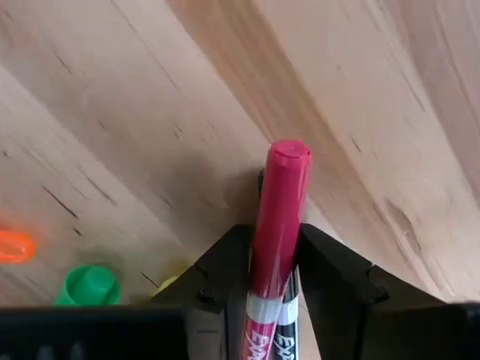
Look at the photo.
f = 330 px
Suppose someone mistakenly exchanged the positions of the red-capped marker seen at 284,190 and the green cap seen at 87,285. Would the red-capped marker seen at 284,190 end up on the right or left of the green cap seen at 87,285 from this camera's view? Left
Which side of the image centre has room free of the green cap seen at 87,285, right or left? Right
